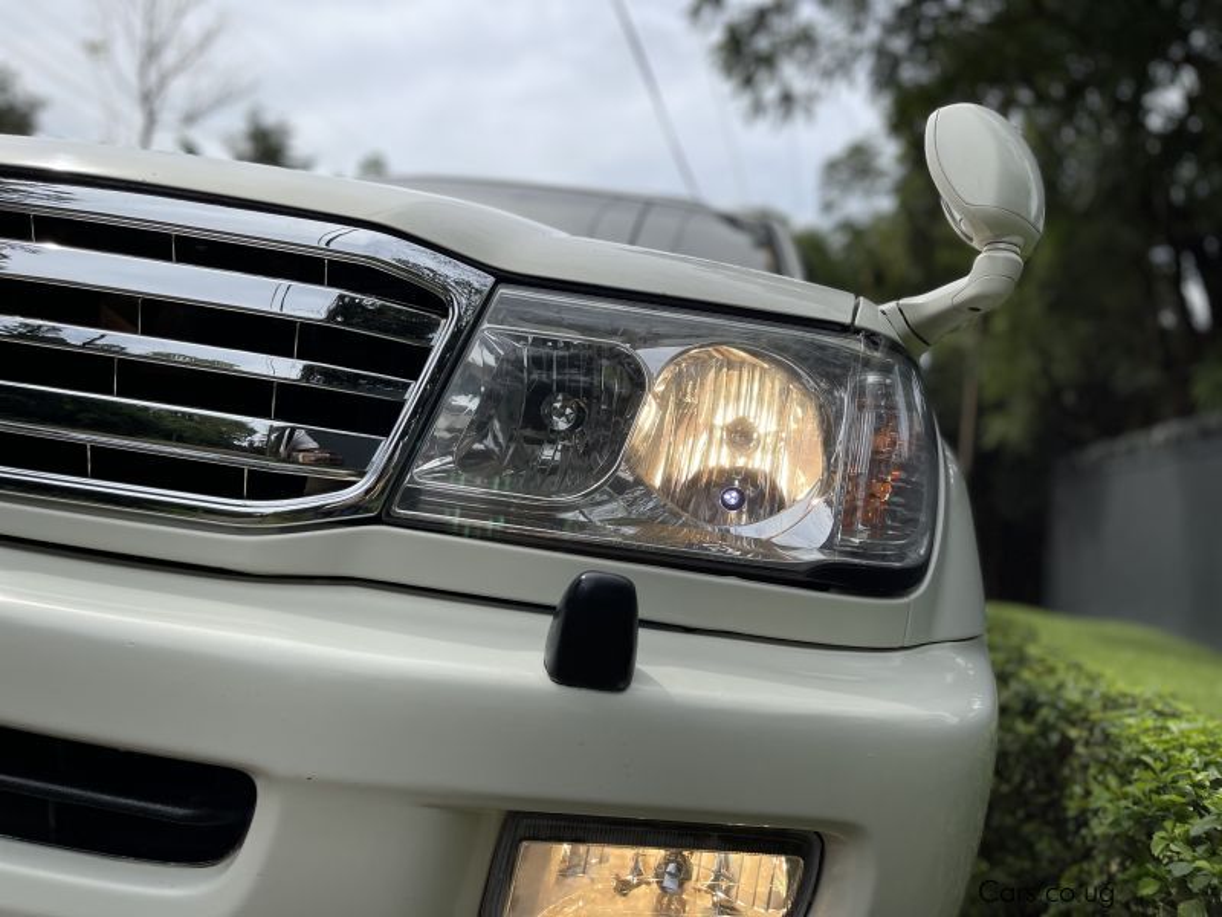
How far from the camera would you say the clear headlight housing at (678, 439) is? Round it.

5 ft

Please tell me the depth of the white side mirror housing at (979, 216) as seen from the camera. Round it.

6 ft

Guess how far point (155, 350) is from the lens. Round it.

5 ft

What distance is point (419, 408) from the camera at? Round it.

5 ft

dist the white side mirror housing at (979, 216) to the clear headlight housing at (678, 439)? Round it.

1 ft

